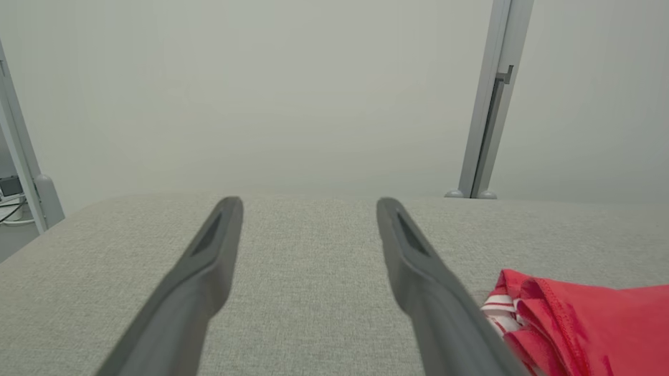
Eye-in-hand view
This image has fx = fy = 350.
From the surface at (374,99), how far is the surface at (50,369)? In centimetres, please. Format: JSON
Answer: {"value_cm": 63.6}
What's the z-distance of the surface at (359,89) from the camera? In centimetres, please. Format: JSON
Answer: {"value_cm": 70.3}
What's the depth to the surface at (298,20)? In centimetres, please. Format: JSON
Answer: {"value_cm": 65.5}
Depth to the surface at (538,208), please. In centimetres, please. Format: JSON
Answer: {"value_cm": 46.0}
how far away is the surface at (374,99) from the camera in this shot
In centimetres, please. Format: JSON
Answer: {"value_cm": 71.0}
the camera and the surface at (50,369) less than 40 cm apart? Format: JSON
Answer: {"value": true}
